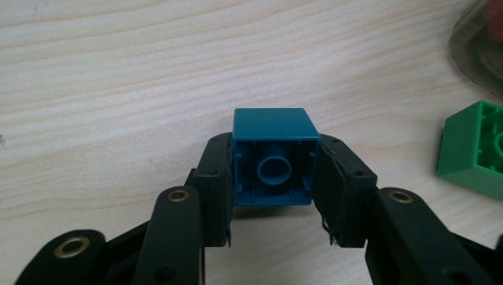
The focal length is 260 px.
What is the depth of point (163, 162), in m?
0.120
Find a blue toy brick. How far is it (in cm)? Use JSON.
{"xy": [277, 139], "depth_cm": 8.3}
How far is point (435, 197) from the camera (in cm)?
12.0
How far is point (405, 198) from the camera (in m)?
0.069
